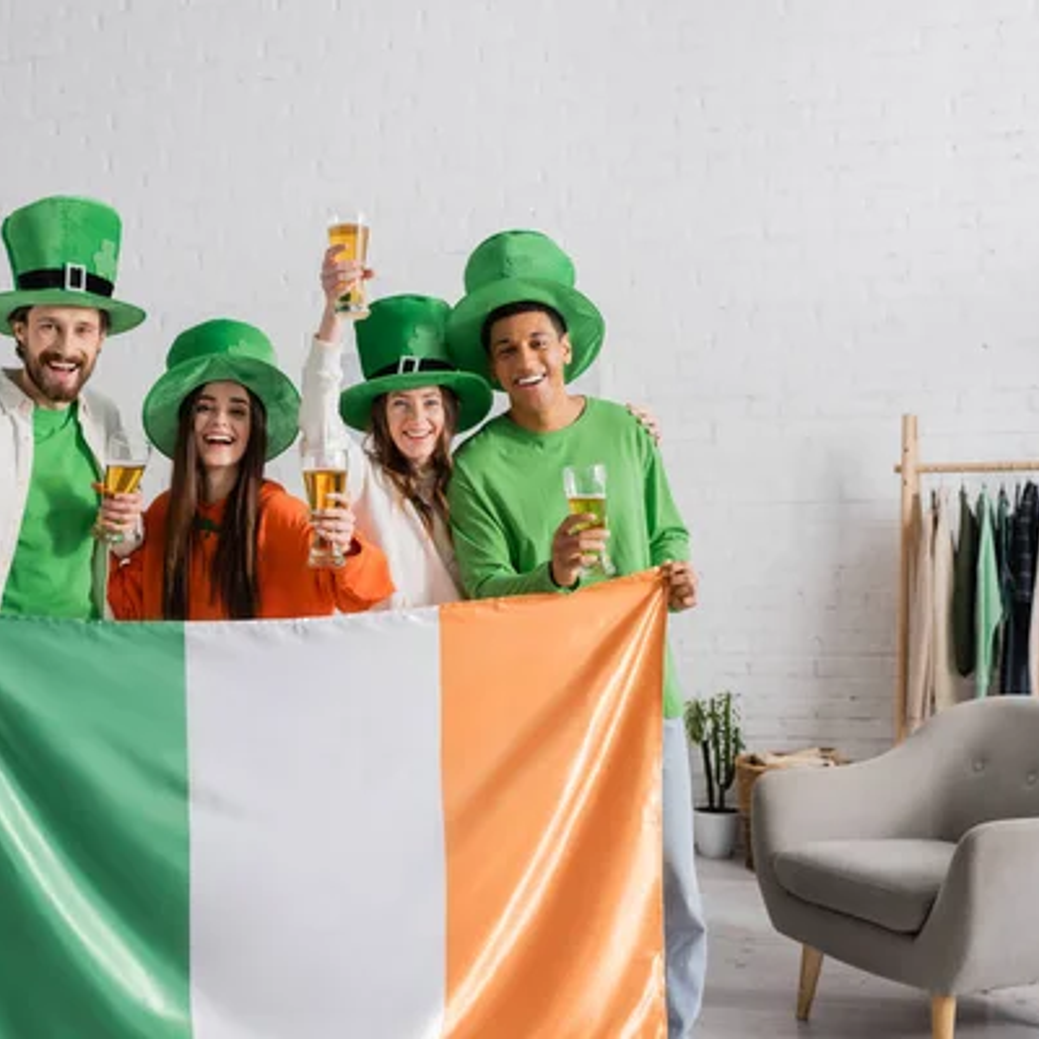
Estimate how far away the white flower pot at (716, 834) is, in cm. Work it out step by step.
Opposite edges: (716, 809), (716, 860)
True size: about 18.9 cm
Apparent size = 860 - 809 = 51 px
Focal length: about 1450 px
Distance from the camera = focal length * true size / apparent size = 1450 * 18.9 / 51 = 537.4 cm
